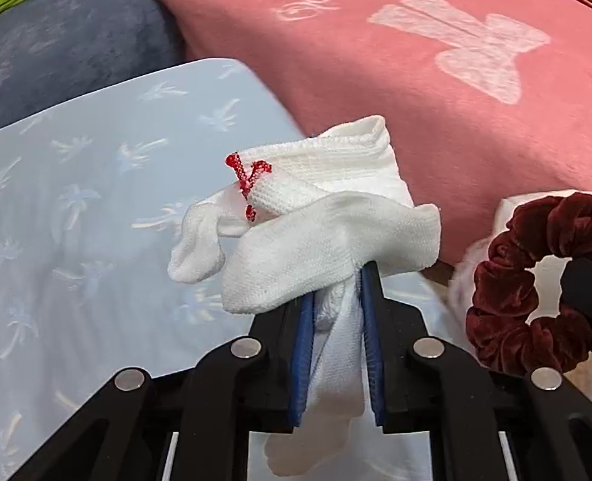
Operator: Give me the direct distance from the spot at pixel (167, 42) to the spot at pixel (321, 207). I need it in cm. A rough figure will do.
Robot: ~69 centimetres
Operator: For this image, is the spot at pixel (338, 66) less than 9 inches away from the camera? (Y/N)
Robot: N
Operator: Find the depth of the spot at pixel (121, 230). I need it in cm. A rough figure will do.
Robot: ~30 centimetres
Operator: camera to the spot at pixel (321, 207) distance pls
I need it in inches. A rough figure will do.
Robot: ~4 inches
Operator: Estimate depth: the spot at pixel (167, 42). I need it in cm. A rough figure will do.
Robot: ~63 centimetres
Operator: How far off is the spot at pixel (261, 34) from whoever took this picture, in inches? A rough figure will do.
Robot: ~18 inches
